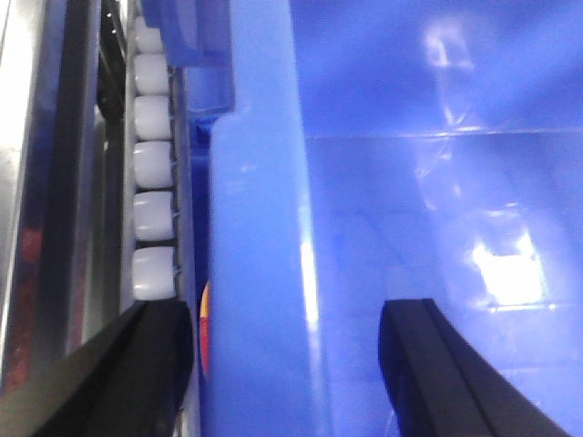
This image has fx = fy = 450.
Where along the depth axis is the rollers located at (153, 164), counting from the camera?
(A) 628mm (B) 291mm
B
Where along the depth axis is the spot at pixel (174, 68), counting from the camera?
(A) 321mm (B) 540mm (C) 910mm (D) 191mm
A
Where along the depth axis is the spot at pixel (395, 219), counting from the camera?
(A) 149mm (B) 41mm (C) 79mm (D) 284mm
D
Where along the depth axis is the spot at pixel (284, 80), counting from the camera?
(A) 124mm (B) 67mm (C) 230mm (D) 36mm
A
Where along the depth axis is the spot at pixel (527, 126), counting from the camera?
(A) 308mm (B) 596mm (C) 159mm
A
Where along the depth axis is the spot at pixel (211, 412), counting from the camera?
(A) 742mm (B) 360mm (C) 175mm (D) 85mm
D
